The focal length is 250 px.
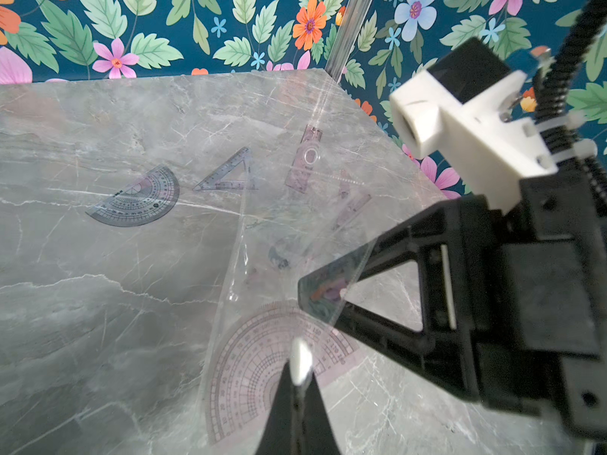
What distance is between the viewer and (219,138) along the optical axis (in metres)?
0.383

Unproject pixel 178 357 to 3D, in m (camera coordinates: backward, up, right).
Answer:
(-0.222, -0.107, -0.110)

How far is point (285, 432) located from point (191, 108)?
436 millimetres

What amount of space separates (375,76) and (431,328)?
62.8 cm

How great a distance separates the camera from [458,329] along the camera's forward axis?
0.102m

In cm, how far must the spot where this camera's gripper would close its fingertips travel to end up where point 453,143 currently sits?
12.3

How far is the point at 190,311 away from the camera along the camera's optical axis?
245 mm

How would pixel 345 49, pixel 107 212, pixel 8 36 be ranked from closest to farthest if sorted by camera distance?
pixel 107 212
pixel 8 36
pixel 345 49

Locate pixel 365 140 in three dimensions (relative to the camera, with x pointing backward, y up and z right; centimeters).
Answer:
(-50.9, 16.2, 12.4)

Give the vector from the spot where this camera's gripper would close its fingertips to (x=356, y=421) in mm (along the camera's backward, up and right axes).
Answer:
(-145, -121, 50)

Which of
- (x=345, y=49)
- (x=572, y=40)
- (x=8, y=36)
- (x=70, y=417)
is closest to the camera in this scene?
(x=572, y=40)

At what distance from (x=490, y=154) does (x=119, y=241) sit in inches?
12.23

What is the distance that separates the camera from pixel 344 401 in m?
0.246

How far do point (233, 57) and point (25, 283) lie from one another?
1.510ft

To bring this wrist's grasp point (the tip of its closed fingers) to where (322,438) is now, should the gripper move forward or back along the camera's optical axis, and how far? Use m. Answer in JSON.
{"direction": "back", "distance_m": 0.034}

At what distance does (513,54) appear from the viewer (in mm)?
413

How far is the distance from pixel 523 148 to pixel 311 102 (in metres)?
0.468

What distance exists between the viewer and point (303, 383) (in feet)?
0.259

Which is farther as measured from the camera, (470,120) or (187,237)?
(187,237)

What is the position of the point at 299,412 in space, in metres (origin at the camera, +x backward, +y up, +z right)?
(-0.069, -0.047, -0.001)

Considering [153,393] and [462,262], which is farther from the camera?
[153,393]

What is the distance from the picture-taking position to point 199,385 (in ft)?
0.711

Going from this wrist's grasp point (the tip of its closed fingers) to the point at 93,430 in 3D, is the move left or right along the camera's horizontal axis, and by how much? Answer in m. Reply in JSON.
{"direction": "left", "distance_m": 0.153}

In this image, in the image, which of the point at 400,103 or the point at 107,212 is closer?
the point at 400,103

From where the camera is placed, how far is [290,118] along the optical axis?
1.535 feet

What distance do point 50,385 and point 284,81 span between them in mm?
544

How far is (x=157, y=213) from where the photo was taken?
0.287 m
